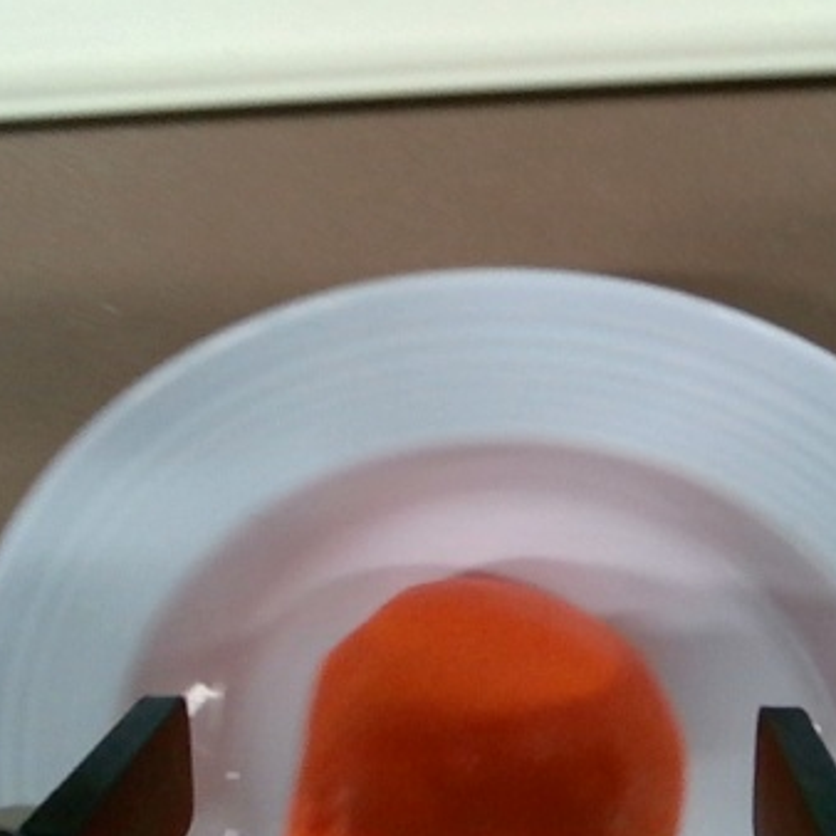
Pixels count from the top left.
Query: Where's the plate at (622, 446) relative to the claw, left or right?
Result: right
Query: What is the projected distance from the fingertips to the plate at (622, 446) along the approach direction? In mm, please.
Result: ~6 millimeters
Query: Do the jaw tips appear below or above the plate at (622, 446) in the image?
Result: below
